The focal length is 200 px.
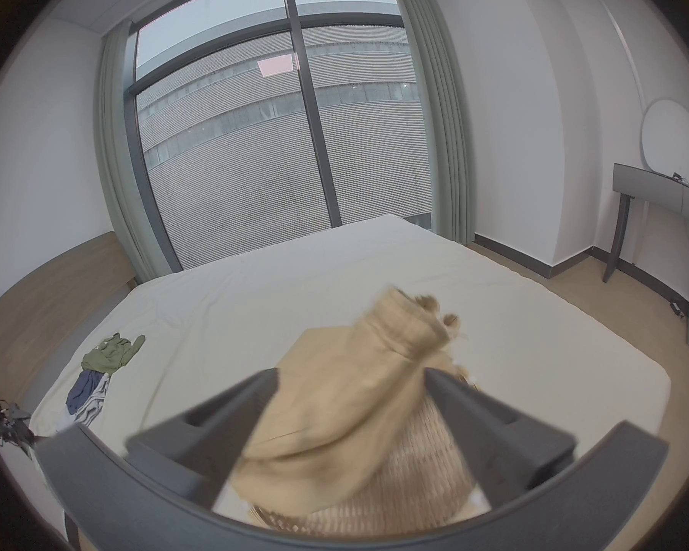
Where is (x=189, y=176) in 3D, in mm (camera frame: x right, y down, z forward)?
(-1205, -754, 1184)

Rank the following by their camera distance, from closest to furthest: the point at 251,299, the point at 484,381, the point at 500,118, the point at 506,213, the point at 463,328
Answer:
the point at 484,381 < the point at 463,328 < the point at 251,299 < the point at 500,118 < the point at 506,213

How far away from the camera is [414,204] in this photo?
147.1 cm

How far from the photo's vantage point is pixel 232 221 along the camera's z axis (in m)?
1.40

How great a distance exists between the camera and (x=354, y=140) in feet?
4.02

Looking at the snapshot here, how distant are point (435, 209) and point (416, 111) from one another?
784 millimetres

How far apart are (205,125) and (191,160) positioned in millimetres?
286

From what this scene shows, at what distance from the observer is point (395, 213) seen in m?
1.49

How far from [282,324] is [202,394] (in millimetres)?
243

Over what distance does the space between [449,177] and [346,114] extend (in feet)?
2.88

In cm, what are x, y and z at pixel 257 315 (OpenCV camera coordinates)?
(-24.6, 11.5, 52.9)

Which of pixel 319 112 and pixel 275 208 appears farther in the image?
pixel 275 208

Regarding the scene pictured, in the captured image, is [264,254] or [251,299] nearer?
[251,299]

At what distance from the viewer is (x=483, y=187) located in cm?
125.8

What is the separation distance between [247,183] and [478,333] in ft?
5.25

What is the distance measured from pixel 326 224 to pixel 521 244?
1491mm

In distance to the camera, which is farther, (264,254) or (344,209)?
(344,209)

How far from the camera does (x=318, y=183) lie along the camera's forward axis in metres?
1.39

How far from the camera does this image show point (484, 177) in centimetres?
120.2

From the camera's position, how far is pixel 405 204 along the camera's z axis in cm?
146.4

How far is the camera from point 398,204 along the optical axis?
1459 millimetres

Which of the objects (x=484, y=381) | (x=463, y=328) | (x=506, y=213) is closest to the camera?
(x=484, y=381)

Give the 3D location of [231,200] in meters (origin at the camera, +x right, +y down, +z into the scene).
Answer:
(-0.870, -0.566, 1.331)
